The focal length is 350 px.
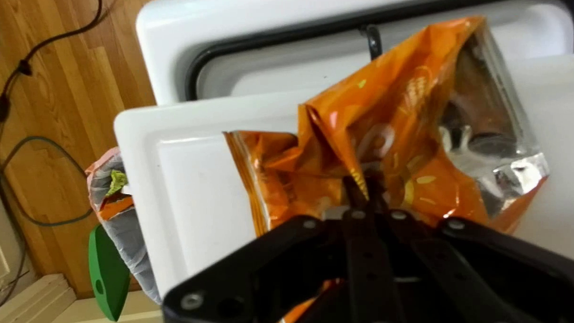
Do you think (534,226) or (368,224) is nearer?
(368,224)

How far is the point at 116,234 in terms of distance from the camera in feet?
2.400

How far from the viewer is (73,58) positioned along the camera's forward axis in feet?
3.889

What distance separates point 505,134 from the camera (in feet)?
0.500

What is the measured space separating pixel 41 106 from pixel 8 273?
674mm

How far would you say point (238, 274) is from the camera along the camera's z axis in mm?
95

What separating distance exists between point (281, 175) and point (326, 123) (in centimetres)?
3.2

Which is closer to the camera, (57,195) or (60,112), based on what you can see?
(60,112)

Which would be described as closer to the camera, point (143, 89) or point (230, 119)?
point (230, 119)

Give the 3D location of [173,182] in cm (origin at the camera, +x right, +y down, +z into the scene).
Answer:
(-6.4, 1.2, 19.6)

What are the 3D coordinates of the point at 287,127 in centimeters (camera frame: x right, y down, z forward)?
(0.0, -1.7, 17.8)

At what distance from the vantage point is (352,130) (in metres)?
0.143

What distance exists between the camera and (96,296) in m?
0.908

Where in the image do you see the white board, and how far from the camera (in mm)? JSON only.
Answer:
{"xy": [191, 207], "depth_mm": 199}

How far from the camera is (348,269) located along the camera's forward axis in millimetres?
91

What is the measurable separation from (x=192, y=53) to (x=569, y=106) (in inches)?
7.93

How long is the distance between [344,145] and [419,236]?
0.156 ft

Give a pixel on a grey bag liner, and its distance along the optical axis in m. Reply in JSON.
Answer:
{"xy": [131, 245], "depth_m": 0.756}

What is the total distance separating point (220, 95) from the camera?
22.9cm
